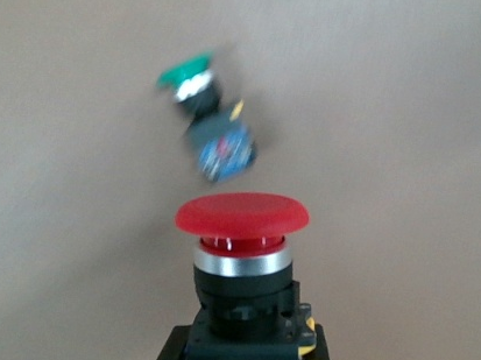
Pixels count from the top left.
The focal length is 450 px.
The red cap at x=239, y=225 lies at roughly 13.2 centimetres from the camera.
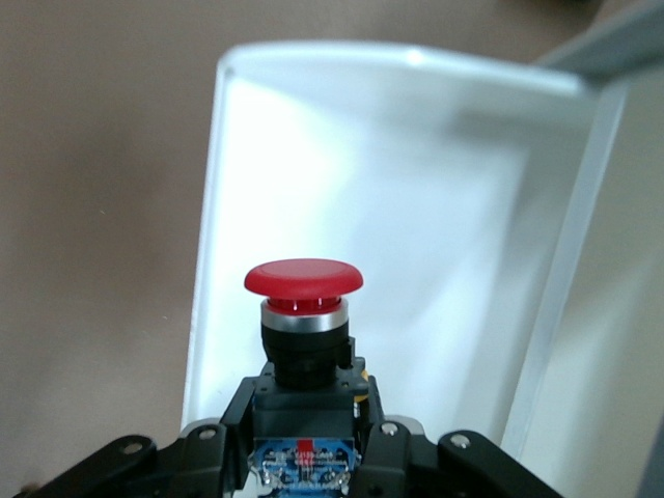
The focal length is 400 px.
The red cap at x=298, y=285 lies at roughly 13.2 centimetres from the camera.
